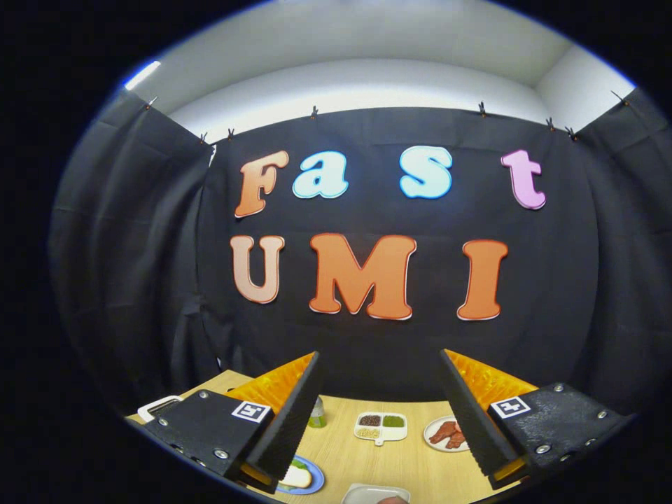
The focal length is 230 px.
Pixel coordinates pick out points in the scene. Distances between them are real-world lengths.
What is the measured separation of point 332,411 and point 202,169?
147.1cm

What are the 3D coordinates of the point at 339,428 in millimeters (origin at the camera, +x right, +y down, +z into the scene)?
(-28, 615, 506)

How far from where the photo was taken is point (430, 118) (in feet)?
2.364

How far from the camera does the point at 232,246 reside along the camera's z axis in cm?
100.7

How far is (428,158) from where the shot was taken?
0.713 metres

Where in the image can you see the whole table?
(346, 458)

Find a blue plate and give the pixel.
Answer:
(315, 484)

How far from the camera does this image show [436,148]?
2.308ft

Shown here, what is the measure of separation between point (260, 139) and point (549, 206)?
1.336m

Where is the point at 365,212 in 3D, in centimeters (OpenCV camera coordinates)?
(9.9, -15.7, 77.7)

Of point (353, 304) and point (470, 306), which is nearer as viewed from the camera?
point (470, 306)

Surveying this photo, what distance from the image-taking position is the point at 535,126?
0.561 meters

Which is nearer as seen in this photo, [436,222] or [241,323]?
[436,222]

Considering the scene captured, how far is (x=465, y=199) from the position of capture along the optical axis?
0.658m

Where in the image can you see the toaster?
[160, 414]

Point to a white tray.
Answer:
(374, 494)

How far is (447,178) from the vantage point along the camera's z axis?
26.93 inches

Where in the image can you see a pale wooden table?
(374,462)

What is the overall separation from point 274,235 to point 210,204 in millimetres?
492

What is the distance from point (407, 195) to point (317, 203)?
0.331 m

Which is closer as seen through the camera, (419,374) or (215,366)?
(419,374)

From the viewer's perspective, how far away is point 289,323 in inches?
34.35
